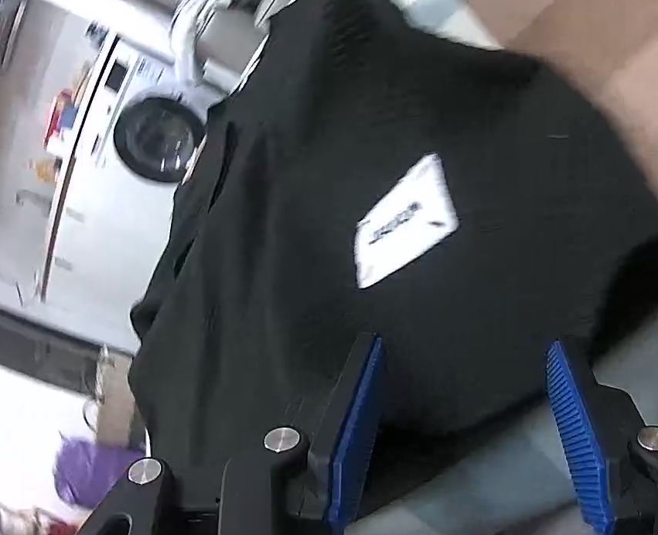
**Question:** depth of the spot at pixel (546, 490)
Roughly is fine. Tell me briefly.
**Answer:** The distance between the lens and the spot at pixel (546, 490) is 15 centimeters.

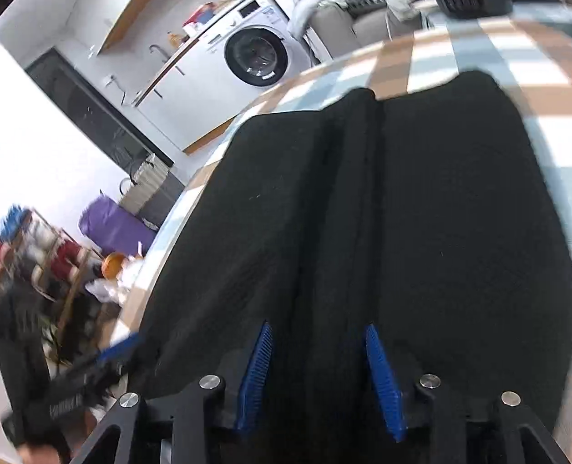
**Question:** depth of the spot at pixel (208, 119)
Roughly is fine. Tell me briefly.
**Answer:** The distance between the lens and the spot at pixel (208, 119) is 257 centimeters.

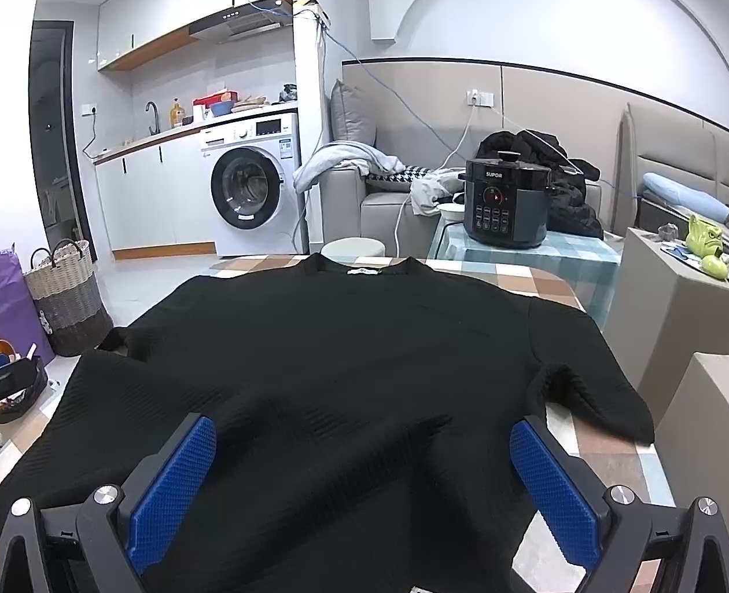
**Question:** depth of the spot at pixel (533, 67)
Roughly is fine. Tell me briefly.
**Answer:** The distance between the lens and the spot at pixel (533, 67) is 210 centimeters.

